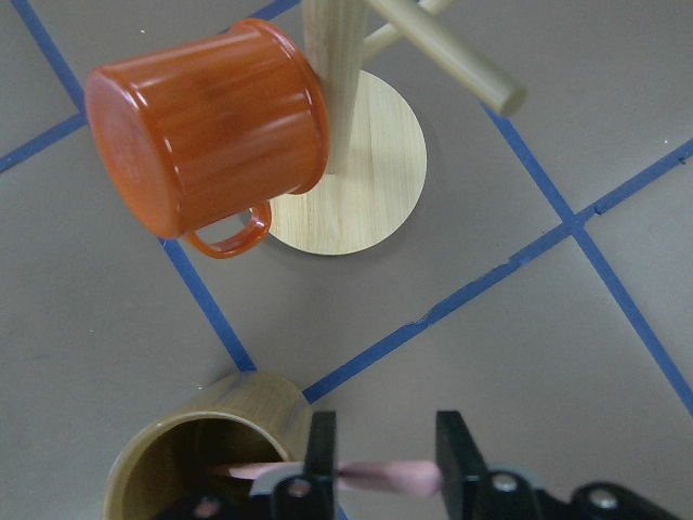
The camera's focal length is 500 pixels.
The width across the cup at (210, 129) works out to 0.09 m.
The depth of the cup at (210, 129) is 0.17 m.
